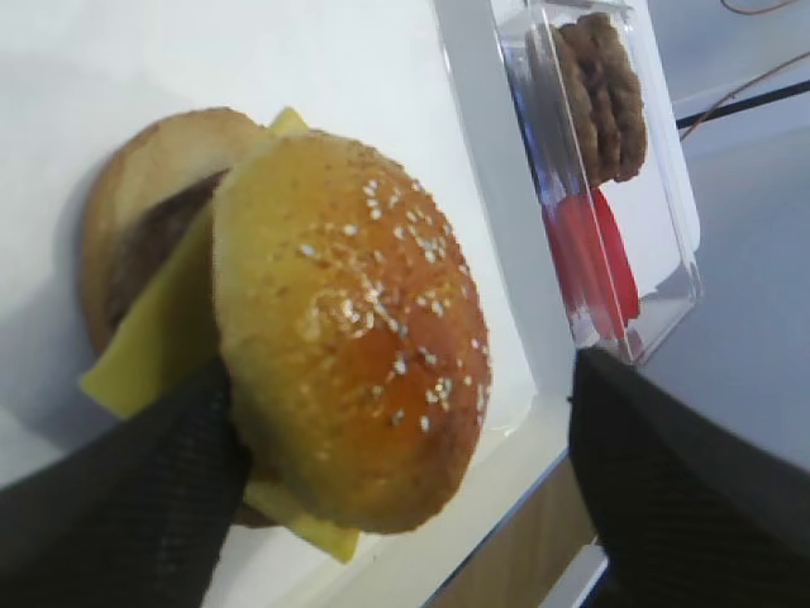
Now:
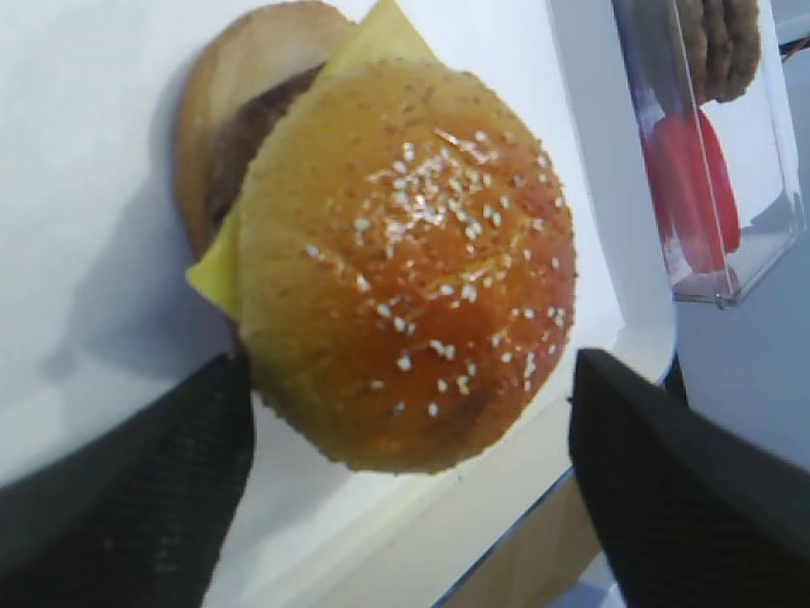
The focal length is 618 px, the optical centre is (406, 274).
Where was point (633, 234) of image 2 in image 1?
[542, 306]
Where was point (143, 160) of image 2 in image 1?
[47, 262]
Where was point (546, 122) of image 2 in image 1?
[456, 203]
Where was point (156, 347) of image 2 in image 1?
[55, 448]
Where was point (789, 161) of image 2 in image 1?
[684, 232]
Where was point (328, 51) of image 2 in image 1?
[237, 154]
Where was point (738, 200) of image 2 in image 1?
[639, 269]
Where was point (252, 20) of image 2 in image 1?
[160, 130]
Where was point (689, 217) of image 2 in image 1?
[590, 289]
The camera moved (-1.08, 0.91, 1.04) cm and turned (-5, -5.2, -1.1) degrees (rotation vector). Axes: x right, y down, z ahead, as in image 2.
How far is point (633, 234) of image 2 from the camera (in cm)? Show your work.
Same point in image 1: (542, 306)
Lens distortion: small
With the camera's turn undone = (542, 306) rotated by (5, 5.2, 1.1) degrees = (602, 255)
Shift in x = 602 − 633 = -31 px
Pixels from centre = 602 − 406 = 196 px
Depth = (focal length × move right − pixels from centre × move ahead) / shift = (618 × (-1.08) − 196 × 1.04) / (-31) = (-667.44 − 203.84) / (-31) = -871.28 / (-31) = 28.1 cm
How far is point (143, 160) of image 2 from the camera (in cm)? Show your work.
Same point in image 1: (47, 262)
Lens distortion: small
With the camera's turn undone = (47, 262) rotated by (5, 5.2, 1.1) degrees = (117, 204)
Shift in y = 204 − 160 = 44 px
Pixels from centre = 204 − 274 = -70 px
Depth = (focal length × move down − pixels from centre × move ahead) / shift = (618 × 0.91 − (-70) × 1.04) / 44 = (562.38 − (-72.8)) / 44 = 635.18 / 44 = 14.4 cm
